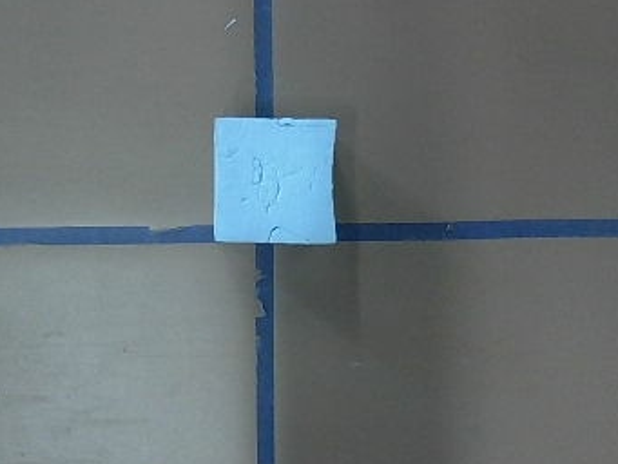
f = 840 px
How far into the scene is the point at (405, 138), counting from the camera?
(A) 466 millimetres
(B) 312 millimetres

A

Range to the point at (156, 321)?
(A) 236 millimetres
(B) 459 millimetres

B

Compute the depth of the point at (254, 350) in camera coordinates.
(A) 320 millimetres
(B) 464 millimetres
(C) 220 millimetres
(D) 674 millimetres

B

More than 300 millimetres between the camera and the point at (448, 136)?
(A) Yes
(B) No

A

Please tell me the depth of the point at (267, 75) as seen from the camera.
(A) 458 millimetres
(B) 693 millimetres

A

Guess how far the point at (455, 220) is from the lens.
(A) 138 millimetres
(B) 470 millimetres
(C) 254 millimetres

B

